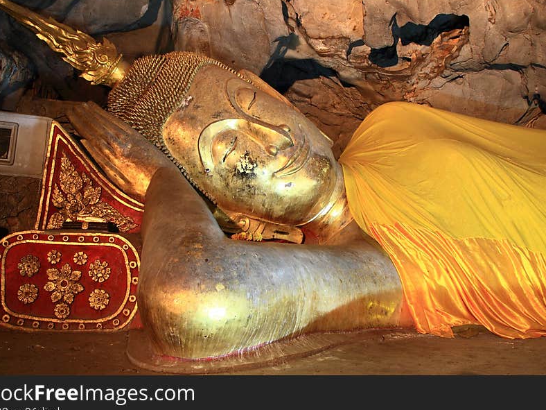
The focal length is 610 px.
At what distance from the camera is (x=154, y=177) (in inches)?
97.8

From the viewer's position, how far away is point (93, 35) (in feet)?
10.3

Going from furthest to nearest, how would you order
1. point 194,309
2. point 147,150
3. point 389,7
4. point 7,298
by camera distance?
point 389,7, point 147,150, point 7,298, point 194,309

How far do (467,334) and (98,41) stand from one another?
2263mm

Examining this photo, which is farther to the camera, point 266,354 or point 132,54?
point 132,54

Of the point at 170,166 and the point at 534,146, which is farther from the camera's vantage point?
the point at 534,146

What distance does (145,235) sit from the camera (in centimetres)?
215

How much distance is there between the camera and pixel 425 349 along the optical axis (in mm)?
2059

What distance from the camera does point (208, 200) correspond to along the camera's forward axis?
276 cm

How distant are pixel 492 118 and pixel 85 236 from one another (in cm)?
265

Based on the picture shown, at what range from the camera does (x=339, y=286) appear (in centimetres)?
220

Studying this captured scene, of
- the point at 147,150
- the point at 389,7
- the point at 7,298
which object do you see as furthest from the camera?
the point at 389,7

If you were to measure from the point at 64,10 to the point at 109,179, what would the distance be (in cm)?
98

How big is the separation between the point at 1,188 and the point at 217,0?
5.15ft

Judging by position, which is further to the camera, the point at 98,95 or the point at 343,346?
the point at 98,95

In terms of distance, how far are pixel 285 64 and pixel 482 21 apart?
122 cm

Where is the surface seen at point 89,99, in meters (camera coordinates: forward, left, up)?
(3.39, 1.02, 0.59)

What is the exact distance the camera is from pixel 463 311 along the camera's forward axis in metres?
2.44

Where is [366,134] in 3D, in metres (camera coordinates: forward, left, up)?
(3.15, -0.49, 0.36)

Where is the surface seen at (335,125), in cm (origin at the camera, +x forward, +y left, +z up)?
(412, -42, 54)

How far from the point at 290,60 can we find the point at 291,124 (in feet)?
3.96

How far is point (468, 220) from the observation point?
2518 mm

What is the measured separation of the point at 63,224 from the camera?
246cm
